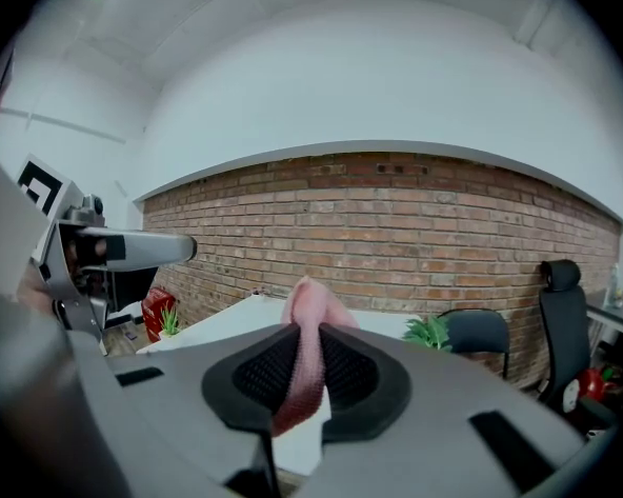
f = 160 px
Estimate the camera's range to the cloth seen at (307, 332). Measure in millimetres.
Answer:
103mm.
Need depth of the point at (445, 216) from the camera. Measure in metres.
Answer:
0.540m.
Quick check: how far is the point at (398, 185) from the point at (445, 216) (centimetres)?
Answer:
24.0cm.
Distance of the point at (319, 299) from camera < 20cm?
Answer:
Yes.
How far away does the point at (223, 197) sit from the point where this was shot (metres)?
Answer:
0.857m.
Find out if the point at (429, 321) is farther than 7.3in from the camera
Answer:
Yes.
